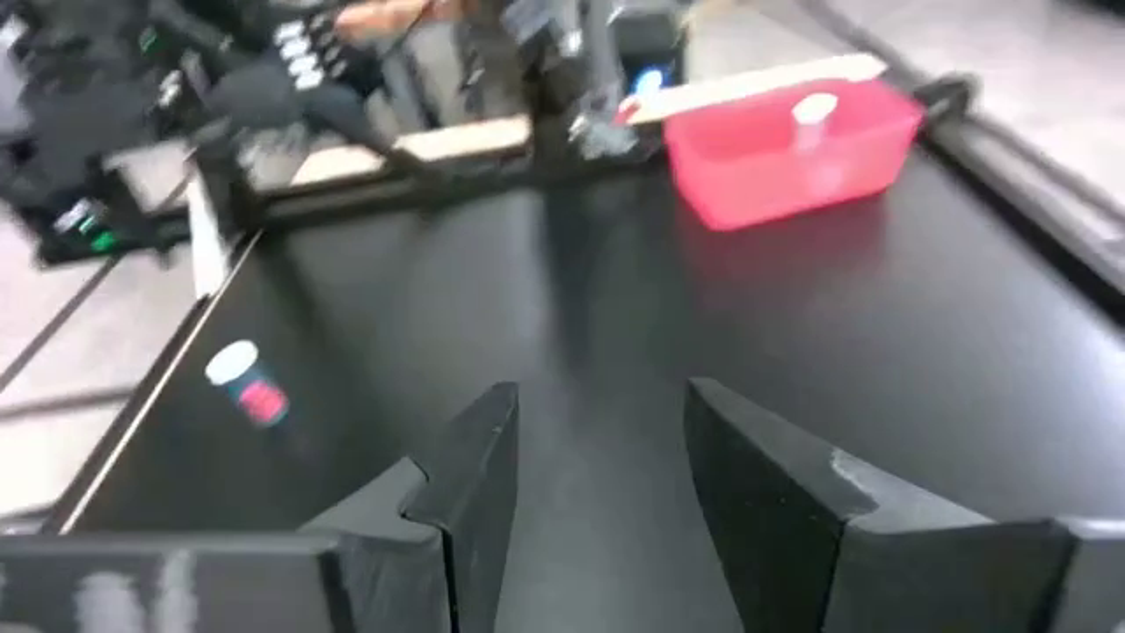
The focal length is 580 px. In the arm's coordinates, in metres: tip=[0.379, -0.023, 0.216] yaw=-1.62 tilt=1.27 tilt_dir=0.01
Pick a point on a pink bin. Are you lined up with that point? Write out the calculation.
Pink bin: at (760, 173)
Going straight down, the gripper lands: below the image
Offset right in the image ≈ 0.128 m
Offset up in the image ≈ 0.361 m
Image right, in the arm's axes = (cos(yaw), sin(yaw)) = (cos(-1.62), sin(-1.62)) = (-0.049, -0.999)
Image up, in the arm's axes = (-sin(yaw), cos(yaw)) = (0.999, -0.049)
Move = offset right × image right + offset up × image up = 0.128 × (-0.049, -0.999) + 0.361 × (0.999, -0.049) = (0.354, -0.146) m
Goal = tip + move = (0.379, -0.023) + (0.354, -0.146) = (0.733, -0.169) m
Distance to move = √(0.354² + (-0.146)²) = 0.383 m
Lined up (within 0.02 m)? 0.383 ≥ 0.02, so no
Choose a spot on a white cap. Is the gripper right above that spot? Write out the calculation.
White cap: at (236, 357)
Going straight down, the gripper lands: below the image
Offset right in the image ≈ -0.264 m
Offset up in the image ≈ 0.218 m
Image right, in the arm's axes = (cos(yaw), sin(yaw)) = (cos(-1.62), sin(-1.62)) = (-0.049, -0.999)
Image up, in the arm's axes = (-sin(yaw), cos(yaw)) = (0.999, -0.049)
Move = offset right × image right + offset up × image up = -0.264 × (-0.049, -0.999) + 0.218 × (0.999, -0.049) = (0.231, 0.253) m
Goal = tip + move = (0.379, -0.023) + (0.231, 0.253) = (0.610, 0.230) m
Distance to move = √(0.231² + 0.253²) = 0.343 m
Lined up (within 0.02 m)? 0.343 ≥ 0.02, so no
